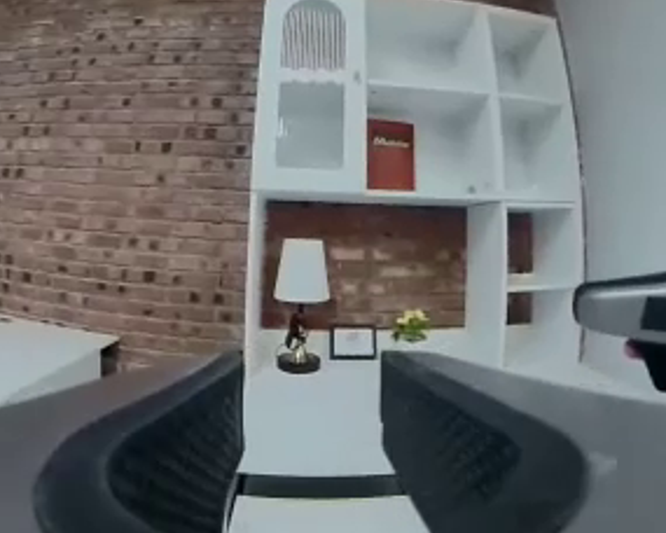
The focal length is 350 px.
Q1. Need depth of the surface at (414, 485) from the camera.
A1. approx. 9.4 cm

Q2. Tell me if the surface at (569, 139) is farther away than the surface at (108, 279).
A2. no

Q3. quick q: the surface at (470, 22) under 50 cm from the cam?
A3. no

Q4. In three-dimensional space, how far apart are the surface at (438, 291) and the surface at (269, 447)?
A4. approx. 86.0 cm

